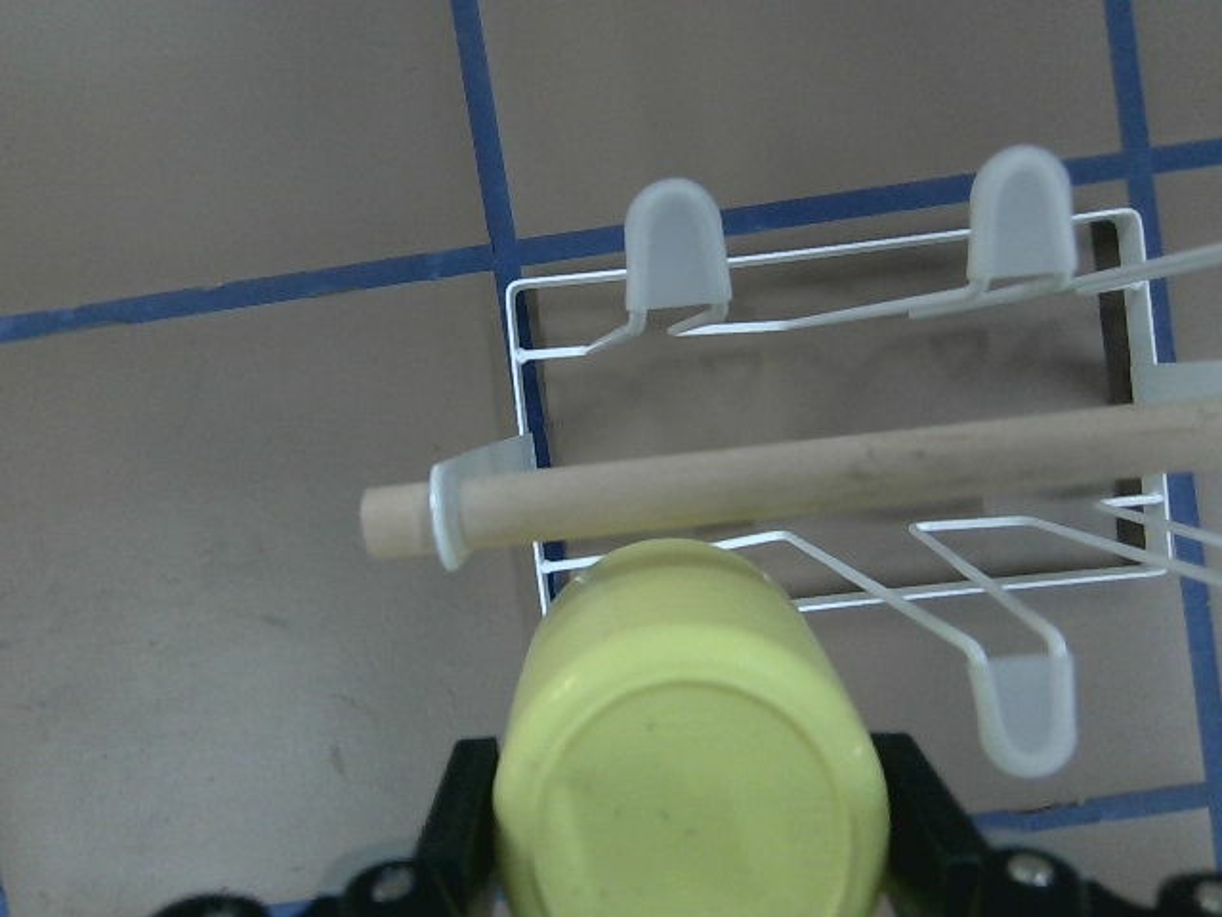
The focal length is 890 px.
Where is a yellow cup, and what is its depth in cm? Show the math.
Position in the image: (690, 768)
Edge pixels: (508, 728), (863, 728)
Span in pixels = 863 - 508 = 355 px
Actual span: about 5.4 cm
Distance from the camera = focal length * actual span / span in pixels = 890 * 5.4 / 355 = 13.5 cm
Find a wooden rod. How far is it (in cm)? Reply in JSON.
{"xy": [923, 467], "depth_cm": 15.4}
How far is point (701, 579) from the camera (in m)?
0.159
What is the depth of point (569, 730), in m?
0.130
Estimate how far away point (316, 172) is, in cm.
33.0
